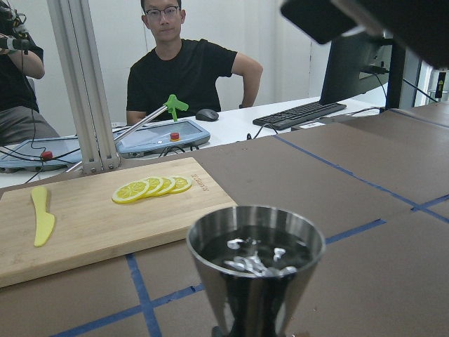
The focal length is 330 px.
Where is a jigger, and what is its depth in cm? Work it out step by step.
Position in the image: (253, 305)
Endpoints: (198, 271), (313, 271)
Size in pixels = 313 - 198 = 115 px
Actual size ≈ 3.8 cm
Depth = focal length * actual size / size in pixels = 330 * 3.8 / 115 = 10.9 cm
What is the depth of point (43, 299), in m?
0.338
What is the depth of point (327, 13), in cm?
18.0
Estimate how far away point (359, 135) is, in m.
0.777
